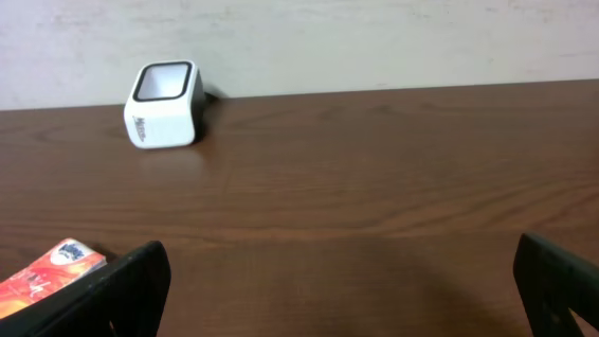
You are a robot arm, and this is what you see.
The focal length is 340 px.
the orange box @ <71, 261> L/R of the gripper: left
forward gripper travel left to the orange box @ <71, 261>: 0.136 m
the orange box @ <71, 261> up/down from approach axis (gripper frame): 0.127 m down
